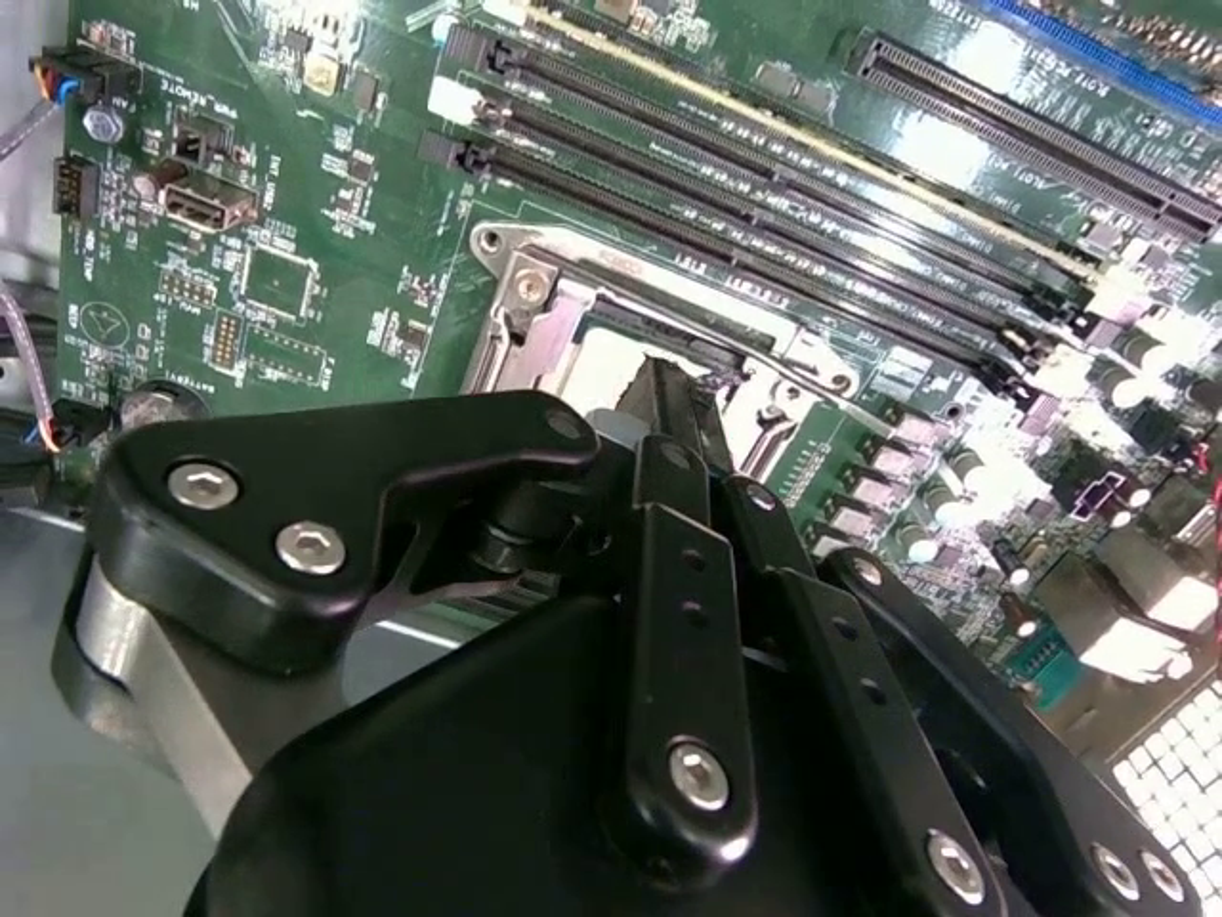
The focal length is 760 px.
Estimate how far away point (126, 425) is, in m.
0.197
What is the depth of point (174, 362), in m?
0.195
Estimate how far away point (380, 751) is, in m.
0.060
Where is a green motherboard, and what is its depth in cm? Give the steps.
Position in the image: (281, 247)
Endpoints: (138, 74), (1189, 403)
Size in pixels = √((1189 − 138)² + (403 − 74)²) = 1101 px
Real size ≈ 26.5 cm
Distance from the camera = focal length × real size / size in pixels = 760 × 26.5 / 1101 = 18.3 cm
